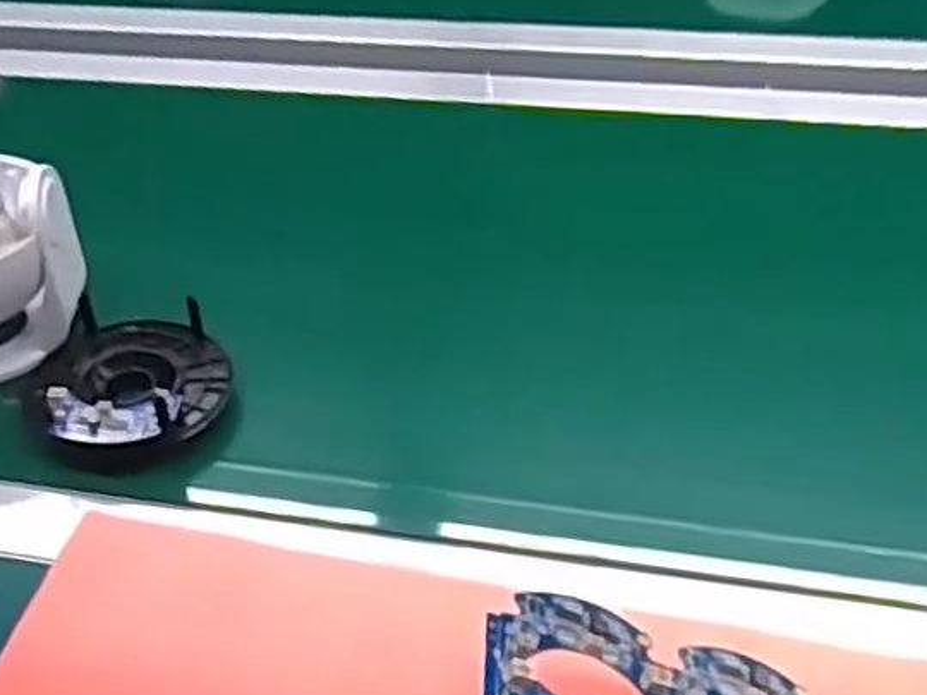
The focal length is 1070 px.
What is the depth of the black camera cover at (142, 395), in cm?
54.3
